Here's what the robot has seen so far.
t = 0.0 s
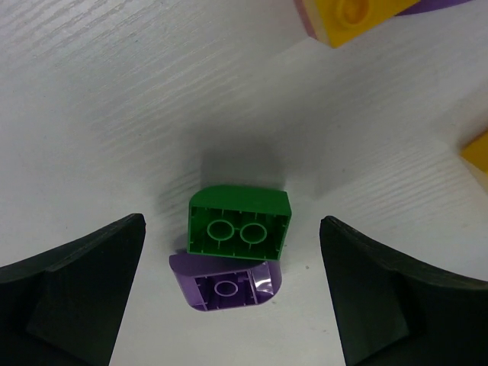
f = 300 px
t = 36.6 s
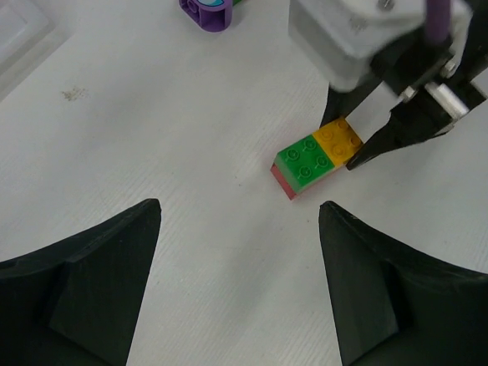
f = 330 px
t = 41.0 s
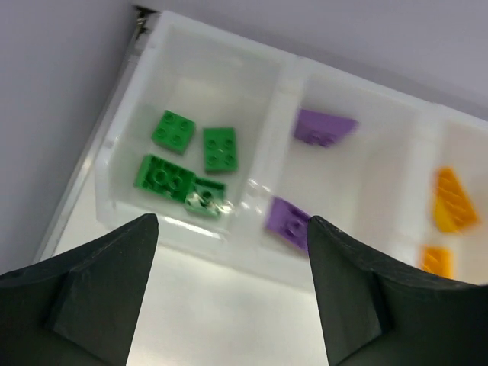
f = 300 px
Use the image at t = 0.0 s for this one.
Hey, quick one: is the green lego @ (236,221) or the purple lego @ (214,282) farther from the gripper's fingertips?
purple lego
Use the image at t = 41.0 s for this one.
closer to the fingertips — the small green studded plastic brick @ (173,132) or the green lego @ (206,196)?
green lego
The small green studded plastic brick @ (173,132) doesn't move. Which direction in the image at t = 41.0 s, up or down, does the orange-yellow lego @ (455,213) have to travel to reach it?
up
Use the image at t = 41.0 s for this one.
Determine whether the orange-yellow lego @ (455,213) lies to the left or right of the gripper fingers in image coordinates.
right
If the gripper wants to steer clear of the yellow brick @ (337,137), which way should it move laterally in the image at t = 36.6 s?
left
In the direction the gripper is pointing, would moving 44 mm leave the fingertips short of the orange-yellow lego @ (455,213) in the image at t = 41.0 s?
Yep.
